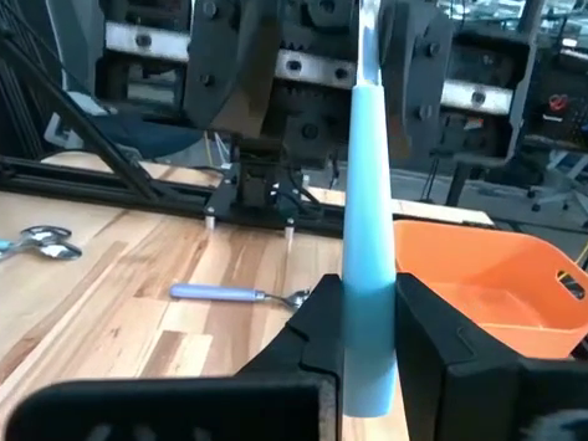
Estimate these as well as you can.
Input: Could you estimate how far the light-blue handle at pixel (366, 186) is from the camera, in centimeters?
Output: 10.1 cm
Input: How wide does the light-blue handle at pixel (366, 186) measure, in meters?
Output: 0.013 m
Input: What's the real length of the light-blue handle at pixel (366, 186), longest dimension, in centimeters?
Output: 8.5 cm
